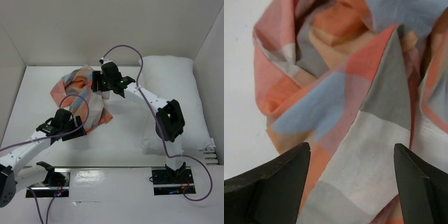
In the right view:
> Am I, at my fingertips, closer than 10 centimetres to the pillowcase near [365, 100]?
Yep.
